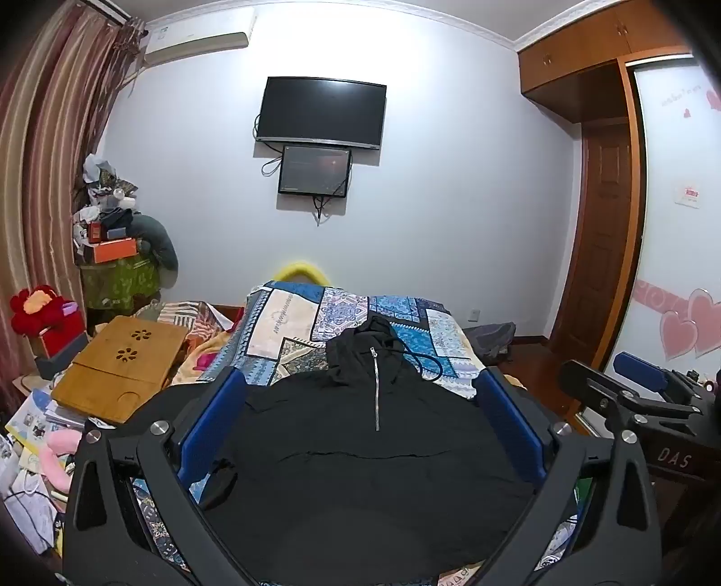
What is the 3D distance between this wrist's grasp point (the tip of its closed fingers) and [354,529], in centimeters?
26.8

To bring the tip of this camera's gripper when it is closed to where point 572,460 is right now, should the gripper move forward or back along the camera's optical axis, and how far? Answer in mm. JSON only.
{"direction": "back", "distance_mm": 78}

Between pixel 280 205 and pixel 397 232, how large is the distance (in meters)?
0.718

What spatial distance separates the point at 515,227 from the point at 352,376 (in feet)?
5.688

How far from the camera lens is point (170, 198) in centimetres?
137.0

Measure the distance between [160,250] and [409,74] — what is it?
1874 millimetres

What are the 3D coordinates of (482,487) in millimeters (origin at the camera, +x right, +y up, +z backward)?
(172, -282, -296)

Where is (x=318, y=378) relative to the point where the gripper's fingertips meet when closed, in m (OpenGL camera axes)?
(-0.091, -0.143, -0.410)

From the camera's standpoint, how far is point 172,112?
1.190 m

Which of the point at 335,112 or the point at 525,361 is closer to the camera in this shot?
the point at 335,112

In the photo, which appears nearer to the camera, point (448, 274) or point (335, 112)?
point (335, 112)

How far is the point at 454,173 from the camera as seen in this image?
156.8cm

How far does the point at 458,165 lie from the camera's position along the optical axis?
155.3cm

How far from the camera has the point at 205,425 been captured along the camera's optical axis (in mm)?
79

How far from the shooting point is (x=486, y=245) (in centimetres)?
174.1

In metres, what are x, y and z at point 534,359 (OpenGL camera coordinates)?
(1.316, -0.519, -1.788)

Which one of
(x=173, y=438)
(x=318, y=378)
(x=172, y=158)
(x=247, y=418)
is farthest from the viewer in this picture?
(x=172, y=158)

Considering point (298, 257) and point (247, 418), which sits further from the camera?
point (298, 257)

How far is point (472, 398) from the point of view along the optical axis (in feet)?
1.844

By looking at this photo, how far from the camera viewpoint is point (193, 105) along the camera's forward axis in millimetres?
1210

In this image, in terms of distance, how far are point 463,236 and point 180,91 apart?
2162 mm

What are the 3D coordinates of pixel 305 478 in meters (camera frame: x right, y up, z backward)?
(-0.079, -0.257, -0.310)

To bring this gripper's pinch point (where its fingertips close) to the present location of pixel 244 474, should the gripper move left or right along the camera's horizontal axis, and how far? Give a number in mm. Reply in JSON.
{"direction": "left", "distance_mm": 168}

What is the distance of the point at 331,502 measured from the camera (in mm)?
275

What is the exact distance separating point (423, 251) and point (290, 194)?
87.7 cm

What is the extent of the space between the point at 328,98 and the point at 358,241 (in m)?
0.888

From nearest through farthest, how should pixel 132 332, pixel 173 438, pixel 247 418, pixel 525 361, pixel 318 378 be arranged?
pixel 173 438 → pixel 247 418 → pixel 318 378 → pixel 132 332 → pixel 525 361
